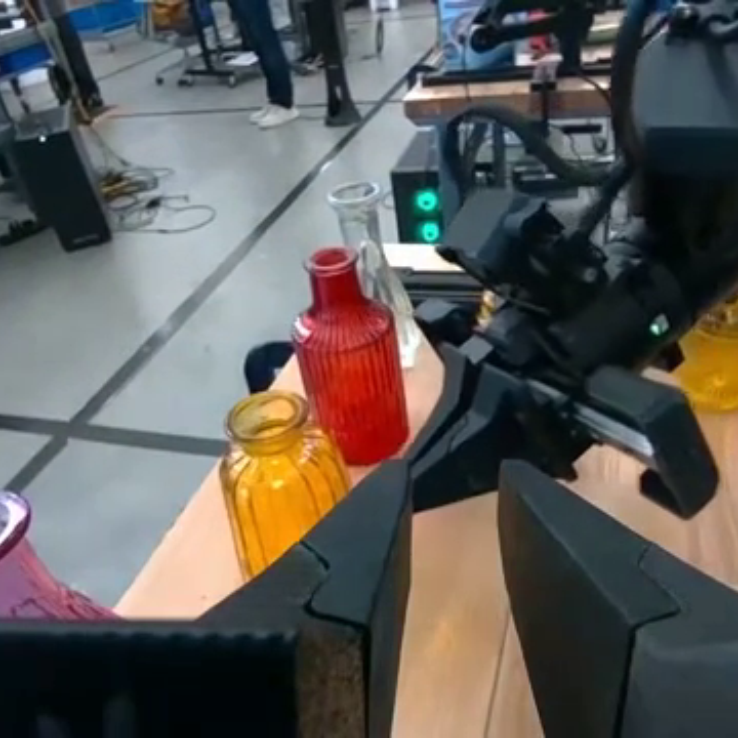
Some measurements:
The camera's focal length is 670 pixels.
- A graduated filter darkens the photo progressively toward its top edge. Which of the amber-yellow vase located at (281, 464) or the red vase located at (345, 337) gets darkened more? Format: JSON
- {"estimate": "the red vase"}
- A horizontal line sweeps up the photo from the bottom edge. Which of the red vase located at (345, 337) or the amber-yellow vase located at (281, 464) does it touch first? Format: JSON
- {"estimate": "the amber-yellow vase"}
